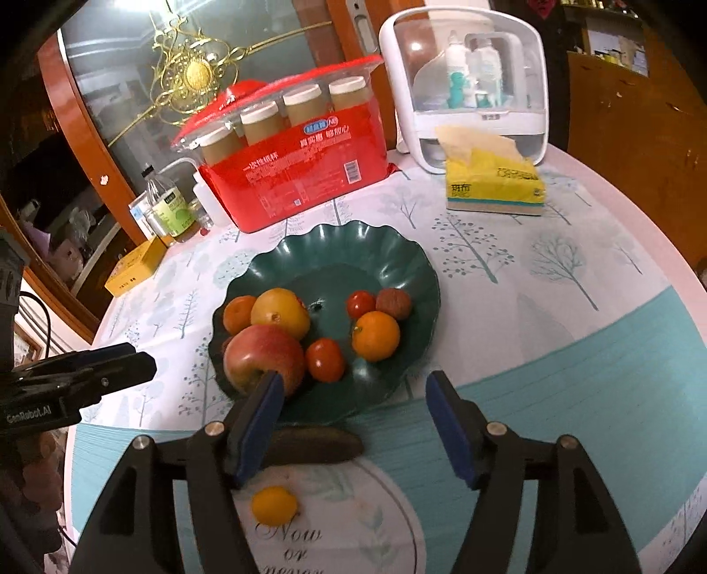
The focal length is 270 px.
the point at 570,330 camera range (centimetres)	18.7
the point at 487,218 range from camera (centimetres)	30.2
sensor-to-point at 344,248 distance (centimetres)	31.5
depth of the point at 557,379 (centimetres)	16.8
the point at 311,531 depth value (centimetres)	14.8
further back: the point at 333,255 or the point at 356,218	point at 356,218
